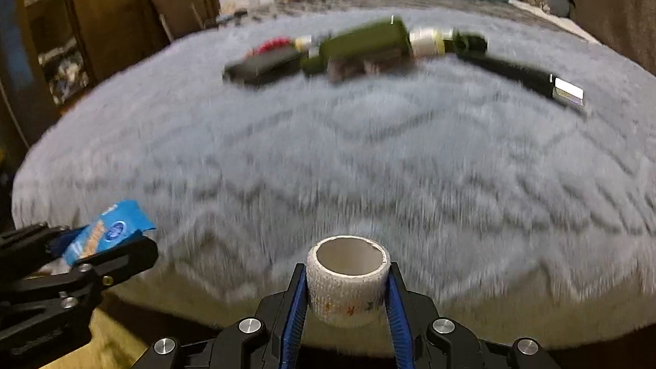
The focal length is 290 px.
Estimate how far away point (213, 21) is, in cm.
153.5
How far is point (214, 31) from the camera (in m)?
0.689
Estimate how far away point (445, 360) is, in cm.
6.5
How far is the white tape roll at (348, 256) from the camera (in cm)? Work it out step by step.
True span ≈ 3.8 cm
Edge pixels: (336, 326), (353, 235)
Apparent span = √((353 − 336)² + (326 − 235)²) = 93 px
Distance = focal length × true span / apparent span = 290 × 3.8 / 93 = 11.8 cm
